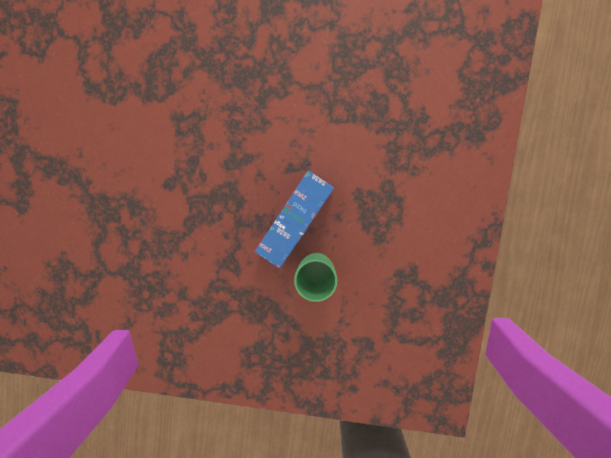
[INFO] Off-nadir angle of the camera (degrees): 6 degrees
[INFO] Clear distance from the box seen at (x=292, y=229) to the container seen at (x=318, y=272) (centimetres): 1.4 cm
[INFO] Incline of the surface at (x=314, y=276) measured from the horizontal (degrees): 1 degree
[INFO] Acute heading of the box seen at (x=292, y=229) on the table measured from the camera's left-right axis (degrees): 56 degrees
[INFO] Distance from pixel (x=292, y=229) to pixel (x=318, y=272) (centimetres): 6.6 cm
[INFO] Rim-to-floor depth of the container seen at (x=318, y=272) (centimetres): 5.1 cm
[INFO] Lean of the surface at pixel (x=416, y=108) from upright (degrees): 90 degrees
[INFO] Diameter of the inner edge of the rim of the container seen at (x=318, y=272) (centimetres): 3.7 cm
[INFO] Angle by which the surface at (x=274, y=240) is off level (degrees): 0 degrees
